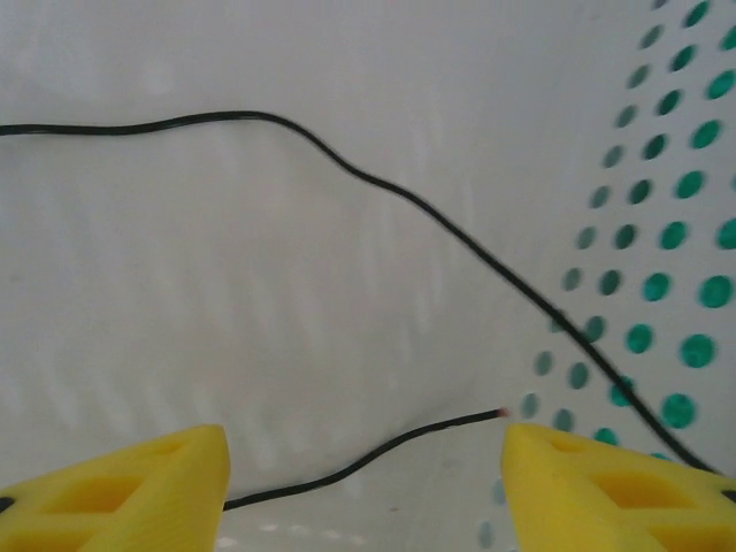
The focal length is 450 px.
Of pixel [721, 254] and pixel [282, 150], which is a longer way from the camera?
pixel [282, 150]
Tell me the distance from the camera to pixel [289, 110]. Use inches.
5.7
Is it pixel [447, 250] or pixel [196, 204] that's farther from the camera?
pixel [447, 250]
Which one is closer up, pixel [549, 142] or pixel [119, 242]?
pixel [119, 242]
What is the true 3D distance from pixel [447, 250] to pixel [282, 150] (inches)?
2.6
